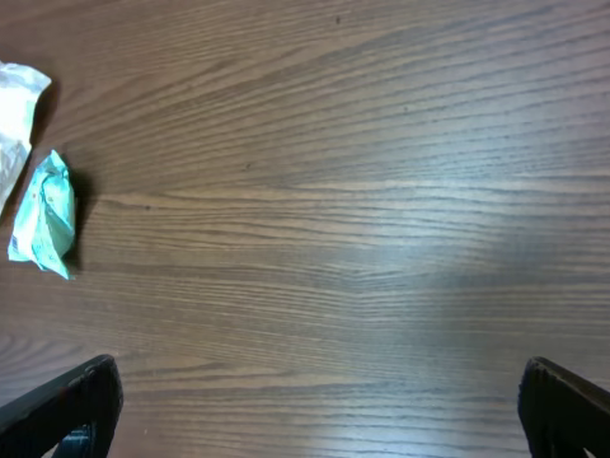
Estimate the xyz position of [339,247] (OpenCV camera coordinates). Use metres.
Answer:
(0.030, 0.015, 0.347)

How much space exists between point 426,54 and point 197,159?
225 mm

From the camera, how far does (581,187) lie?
0.920 feet

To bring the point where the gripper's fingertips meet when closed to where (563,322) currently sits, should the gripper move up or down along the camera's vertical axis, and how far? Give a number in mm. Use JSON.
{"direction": "down", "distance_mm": 32}

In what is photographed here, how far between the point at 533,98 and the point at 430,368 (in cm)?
21.6

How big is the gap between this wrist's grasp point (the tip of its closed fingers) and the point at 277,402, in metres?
0.304

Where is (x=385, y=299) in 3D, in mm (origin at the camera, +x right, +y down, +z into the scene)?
(66, 57, 333)

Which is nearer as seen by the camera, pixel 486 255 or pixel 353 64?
pixel 486 255

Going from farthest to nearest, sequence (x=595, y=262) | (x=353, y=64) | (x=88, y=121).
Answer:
(x=88, y=121) → (x=353, y=64) → (x=595, y=262)

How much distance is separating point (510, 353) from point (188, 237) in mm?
297

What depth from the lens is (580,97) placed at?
0.280 m

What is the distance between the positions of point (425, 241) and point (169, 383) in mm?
288

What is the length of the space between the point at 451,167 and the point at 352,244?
10.0cm

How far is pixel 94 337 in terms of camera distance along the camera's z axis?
45.4 cm

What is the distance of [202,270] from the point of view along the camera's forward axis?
0.399m

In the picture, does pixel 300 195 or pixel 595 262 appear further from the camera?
pixel 300 195

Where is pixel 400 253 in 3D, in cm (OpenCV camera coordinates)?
(7.7, 2.0, 32.8)

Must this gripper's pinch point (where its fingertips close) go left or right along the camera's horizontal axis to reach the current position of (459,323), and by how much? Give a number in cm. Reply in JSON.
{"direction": "right", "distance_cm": 11.6}

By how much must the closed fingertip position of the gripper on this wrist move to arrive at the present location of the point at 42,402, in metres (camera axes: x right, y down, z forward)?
(-0.048, -0.005, -0.024)

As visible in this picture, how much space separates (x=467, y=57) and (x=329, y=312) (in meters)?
0.229

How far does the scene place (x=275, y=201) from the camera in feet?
1.210

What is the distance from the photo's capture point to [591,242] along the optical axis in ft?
0.914

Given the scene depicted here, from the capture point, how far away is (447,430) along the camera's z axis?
0.317 meters

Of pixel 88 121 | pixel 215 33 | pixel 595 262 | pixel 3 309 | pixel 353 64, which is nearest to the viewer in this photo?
pixel 595 262

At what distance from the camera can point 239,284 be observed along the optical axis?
1.260 ft

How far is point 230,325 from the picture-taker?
1.274 ft

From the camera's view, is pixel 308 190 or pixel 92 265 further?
pixel 92 265
